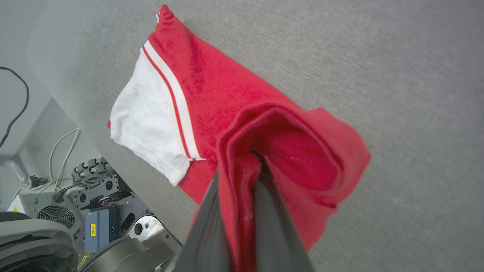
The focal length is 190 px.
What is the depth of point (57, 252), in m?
0.246
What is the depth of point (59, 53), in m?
0.347
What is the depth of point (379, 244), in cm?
15.3
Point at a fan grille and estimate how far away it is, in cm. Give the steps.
Position in the image: (56, 214)
Edge pixels: (41, 210), (74, 220)
Size in the image = sqrt((74 - 41)^2 + (220 - 210)^2) = 34 px
Physical size: about 11.3 cm
Depth = focal length * physical size / size in the image = 190 * 11.3 / 34 = 63.1 cm
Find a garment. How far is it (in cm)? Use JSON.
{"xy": [200, 115], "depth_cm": 20.3}
